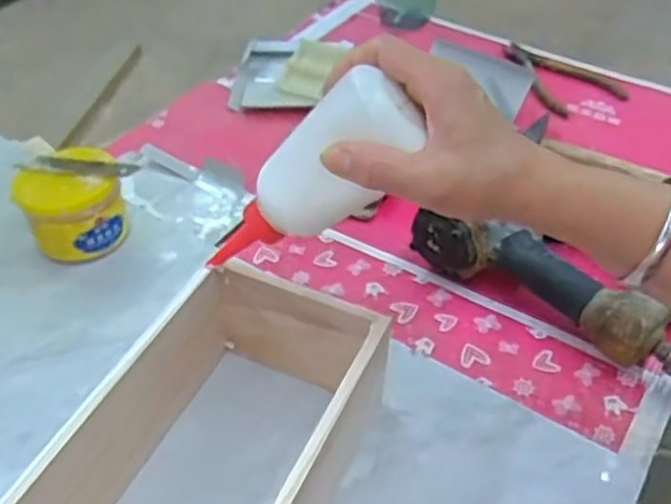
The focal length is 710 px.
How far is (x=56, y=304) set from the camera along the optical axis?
541 millimetres

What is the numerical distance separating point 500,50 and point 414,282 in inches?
17.04

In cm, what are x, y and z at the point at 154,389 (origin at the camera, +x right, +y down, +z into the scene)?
(-11.9, 9.1, 46.6)

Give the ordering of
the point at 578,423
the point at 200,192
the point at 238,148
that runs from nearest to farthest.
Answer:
the point at 578,423, the point at 200,192, the point at 238,148

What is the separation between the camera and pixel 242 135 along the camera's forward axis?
2.476ft

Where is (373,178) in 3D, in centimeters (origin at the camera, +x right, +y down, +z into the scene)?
(2.0, -3.9, 37.1)

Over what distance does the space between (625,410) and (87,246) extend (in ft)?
1.385

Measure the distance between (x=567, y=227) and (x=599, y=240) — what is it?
0.69 inches

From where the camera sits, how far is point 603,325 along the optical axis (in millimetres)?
501

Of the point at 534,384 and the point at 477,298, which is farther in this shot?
the point at 477,298

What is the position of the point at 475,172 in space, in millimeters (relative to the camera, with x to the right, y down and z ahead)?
(72, -41, 367)

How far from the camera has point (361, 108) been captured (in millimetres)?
367

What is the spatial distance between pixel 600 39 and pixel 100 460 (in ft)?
2.691

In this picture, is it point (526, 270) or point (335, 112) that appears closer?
point (335, 112)

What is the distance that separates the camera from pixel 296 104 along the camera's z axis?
0.775m

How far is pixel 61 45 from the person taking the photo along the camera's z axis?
34.99 inches

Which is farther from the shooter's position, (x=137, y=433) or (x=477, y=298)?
(x=477, y=298)

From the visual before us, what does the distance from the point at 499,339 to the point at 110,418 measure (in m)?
0.286

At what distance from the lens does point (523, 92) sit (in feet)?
2.564

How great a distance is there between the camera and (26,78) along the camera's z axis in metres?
0.840

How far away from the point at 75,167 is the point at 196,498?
282 mm

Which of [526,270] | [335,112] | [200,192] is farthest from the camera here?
[200,192]

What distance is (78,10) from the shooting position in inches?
37.73
